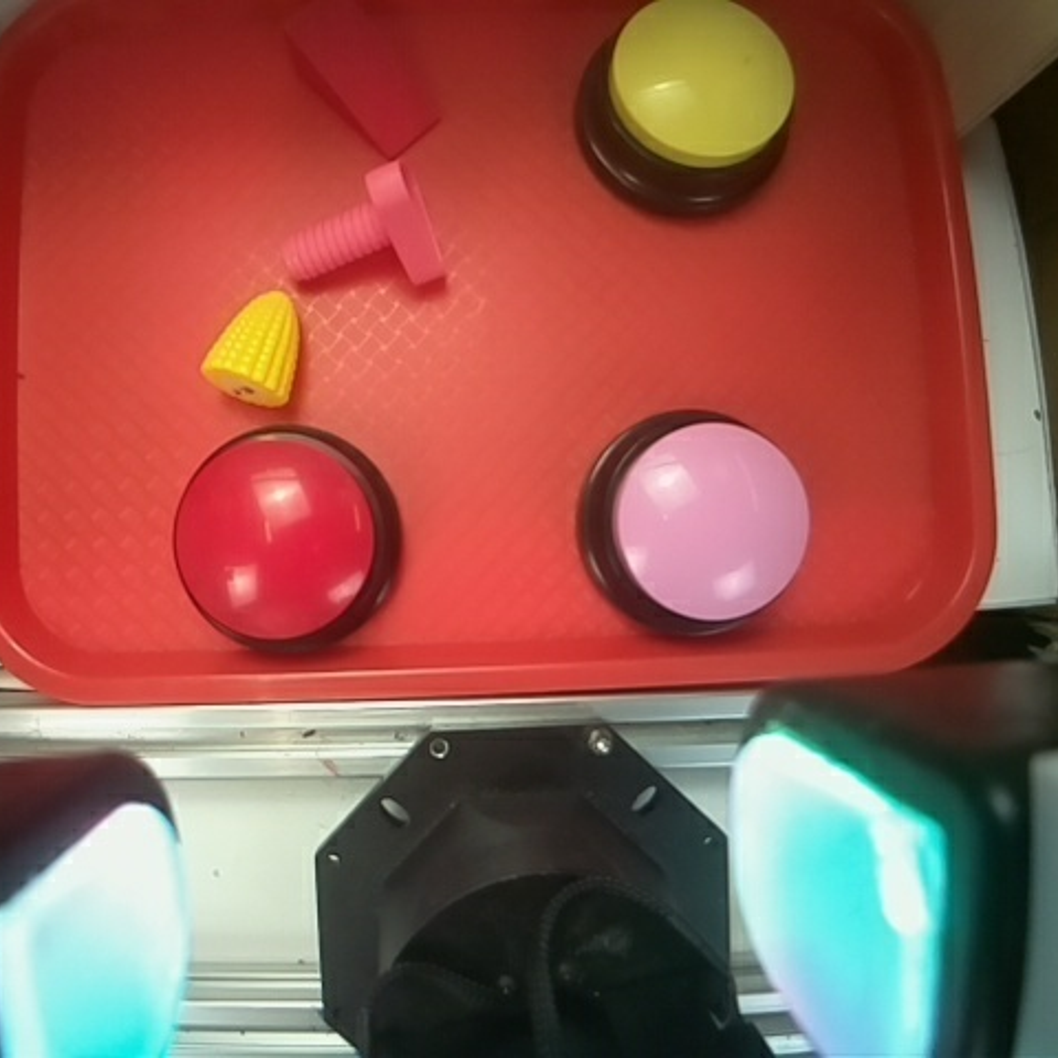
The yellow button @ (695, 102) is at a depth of 0.266 m.
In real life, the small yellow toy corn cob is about 0.042 m long.
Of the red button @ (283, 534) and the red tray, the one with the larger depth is the red tray.
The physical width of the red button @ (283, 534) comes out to 0.081 m.
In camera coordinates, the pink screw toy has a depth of 0.271 m.
